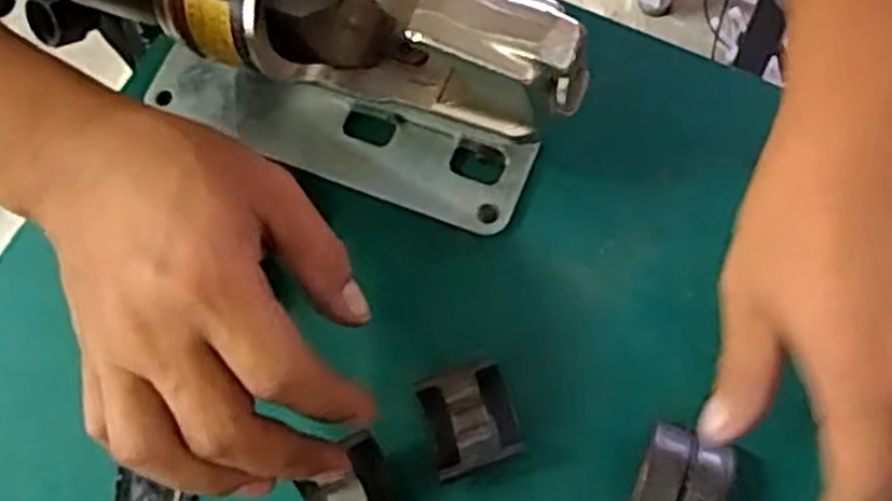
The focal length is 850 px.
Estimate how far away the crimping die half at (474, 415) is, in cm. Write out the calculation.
Edges: (455, 369), (483, 471)
Actual size ≈ 4.3 cm
Size in the image = √((483 − 455)² + (471 − 369)²) = 106 px
Depth = focal length × actual size ÷ size in the image = 850 × 4.3 ÷ 106 = 34.5 cm
